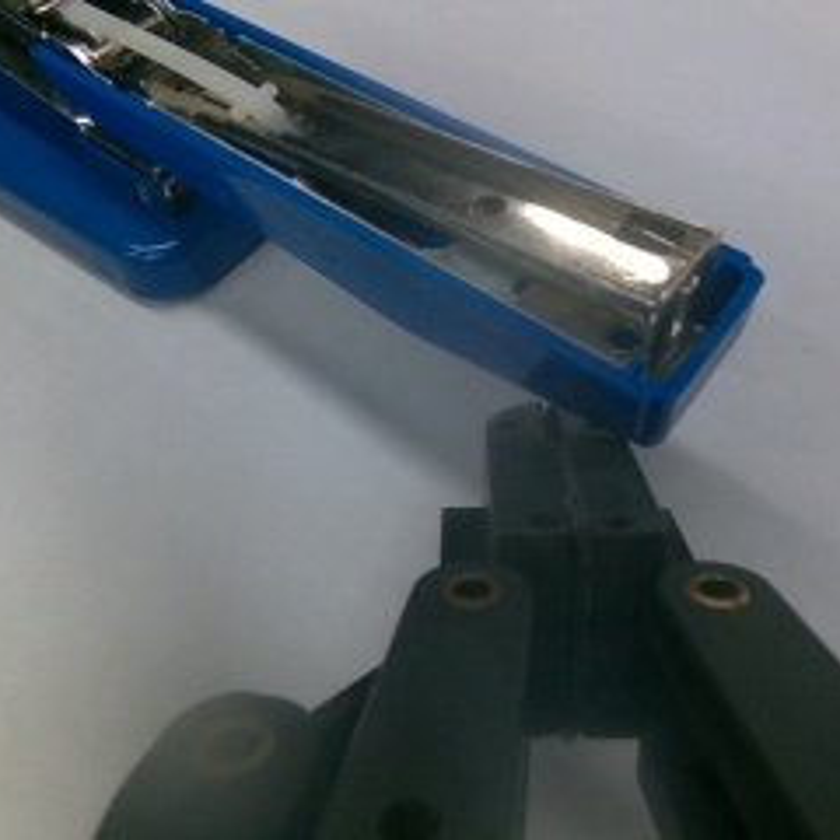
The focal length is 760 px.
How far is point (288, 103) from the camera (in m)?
0.11
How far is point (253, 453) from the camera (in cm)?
11.8
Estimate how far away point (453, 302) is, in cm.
9.5
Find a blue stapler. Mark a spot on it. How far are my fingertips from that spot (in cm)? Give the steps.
Where the fingertips would meet: pixel (538, 463), depth ≈ 11.2 cm
Blue stapler: pixel (162, 134), depth ≈ 11.0 cm
Ahead = object depth − fingertip depth = 11.0 − 11.2 = -0.2 cm
Right of the fingertips ≈ -5.5 cm
Down from the fingertips ≈ -4.8 cm
Total distance = √(ahead² + right² + down²) = √((-0.2)² + (-5.5)² + (-4.8)²) = 7.3 cm
